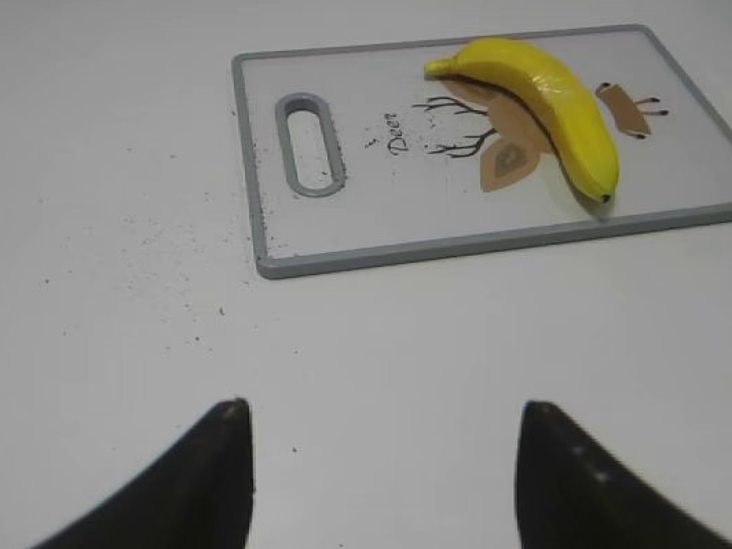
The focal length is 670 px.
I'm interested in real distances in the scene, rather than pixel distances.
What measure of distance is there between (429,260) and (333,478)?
15.3 cm

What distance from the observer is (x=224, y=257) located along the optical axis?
0.421 m

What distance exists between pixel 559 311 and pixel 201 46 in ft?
1.187

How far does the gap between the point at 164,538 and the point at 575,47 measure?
1.844 feet

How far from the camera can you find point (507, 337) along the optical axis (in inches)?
15.28

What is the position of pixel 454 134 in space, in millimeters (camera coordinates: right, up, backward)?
(64, 102, -488)

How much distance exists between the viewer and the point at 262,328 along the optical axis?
39.0 cm

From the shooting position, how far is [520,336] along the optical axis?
1.274 feet

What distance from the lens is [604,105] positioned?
0.512 metres

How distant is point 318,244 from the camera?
1.383 feet

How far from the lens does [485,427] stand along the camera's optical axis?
354 mm

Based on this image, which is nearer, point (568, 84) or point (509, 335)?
point (509, 335)

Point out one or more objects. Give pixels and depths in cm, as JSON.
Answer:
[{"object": "banana", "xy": [548, 101], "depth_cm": 47.0}, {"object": "board", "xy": [699, 190], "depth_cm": 45.8}]

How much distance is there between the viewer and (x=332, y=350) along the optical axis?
381mm

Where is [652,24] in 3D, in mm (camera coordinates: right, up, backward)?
(248, 217, -586)

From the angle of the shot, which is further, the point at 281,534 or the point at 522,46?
the point at 522,46

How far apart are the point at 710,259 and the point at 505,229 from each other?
12.9 cm

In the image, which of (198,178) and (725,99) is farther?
(725,99)
